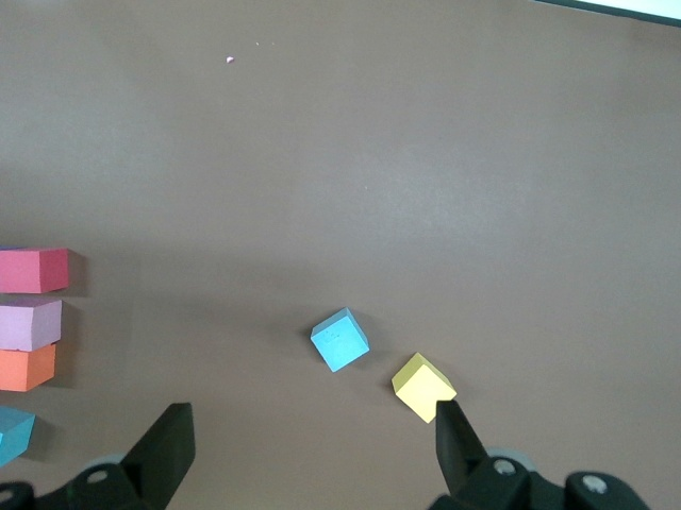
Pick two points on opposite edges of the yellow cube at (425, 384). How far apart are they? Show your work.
Real size ≈ 6.3 cm
Edge pixels: (407, 404), (439, 371)
Size in the image = √((439 − 407)² + (404 − 371)²) = 46 px
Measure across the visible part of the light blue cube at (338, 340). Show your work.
Real size ≈ 6.5 cm
Edge pixels: (320, 352), (360, 327)
Size in the image = √((360 − 320)² + (352 − 327)²) = 47 px
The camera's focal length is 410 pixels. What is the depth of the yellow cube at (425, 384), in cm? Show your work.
Distance from the camera = focal length × real size ÷ size in the image = 410 × 6.3 ÷ 46 = 56.2 cm
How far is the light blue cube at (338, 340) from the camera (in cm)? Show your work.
Distance from the camera = focal length × real size ÷ size in the image = 410 × 6.5 ÷ 47 = 56.7 cm
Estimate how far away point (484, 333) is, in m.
0.62
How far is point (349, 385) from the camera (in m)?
0.63
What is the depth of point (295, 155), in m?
0.60
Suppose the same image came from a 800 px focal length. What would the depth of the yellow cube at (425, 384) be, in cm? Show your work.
Distance from the camera = focal length × real size ÷ size in the image = 800 × 6.3 ÷ 46 = 109.6 cm
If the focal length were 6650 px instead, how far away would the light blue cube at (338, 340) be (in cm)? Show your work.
Distance from the camera = focal length × real size ÷ size in the image = 6650 × 6.5 ÷ 47 = 919.7 cm
